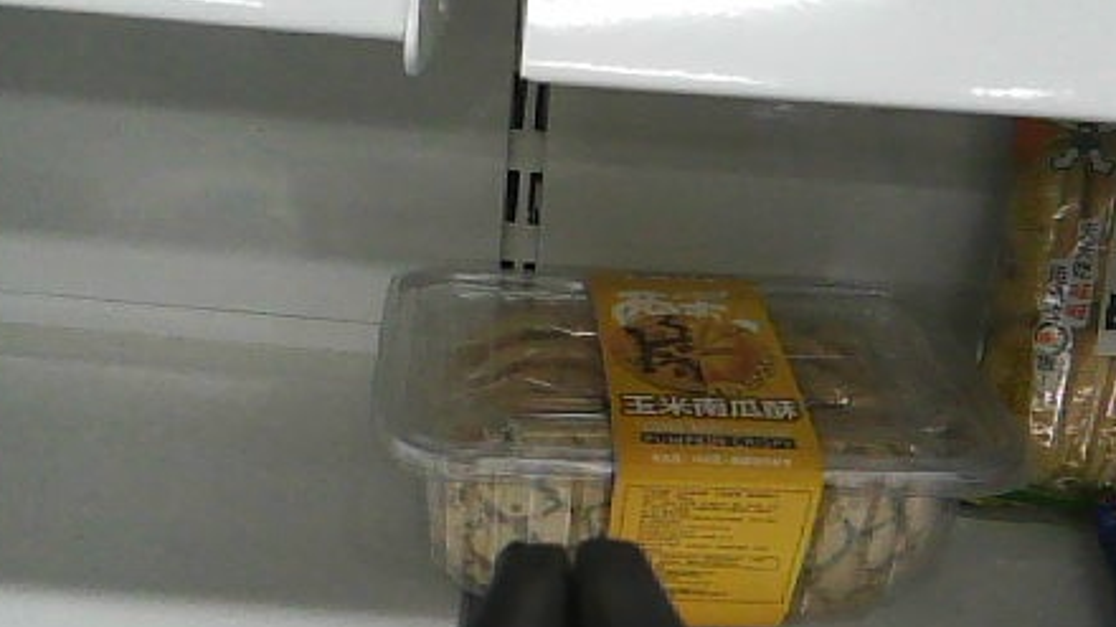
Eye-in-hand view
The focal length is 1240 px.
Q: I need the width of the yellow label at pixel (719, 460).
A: I'd put it at 7.4 centimeters.
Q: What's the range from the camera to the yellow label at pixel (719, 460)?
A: Maybe 43.6 centimeters.
